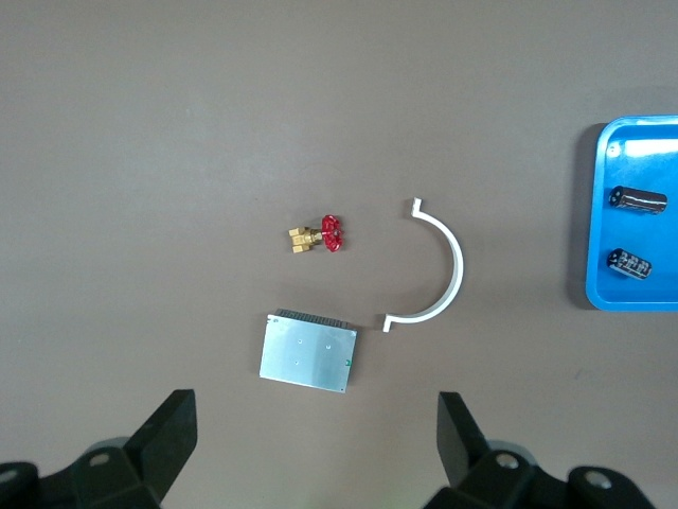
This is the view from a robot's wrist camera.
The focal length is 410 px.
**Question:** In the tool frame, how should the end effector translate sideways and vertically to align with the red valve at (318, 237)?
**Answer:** 2.5 centimetres left, then 5.6 centimetres up

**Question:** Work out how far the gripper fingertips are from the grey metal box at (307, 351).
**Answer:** 44.3 centimetres

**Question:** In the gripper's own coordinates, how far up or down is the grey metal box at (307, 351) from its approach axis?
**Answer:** 11.0 centimetres down

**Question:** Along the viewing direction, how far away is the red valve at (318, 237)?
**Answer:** 58.5 centimetres

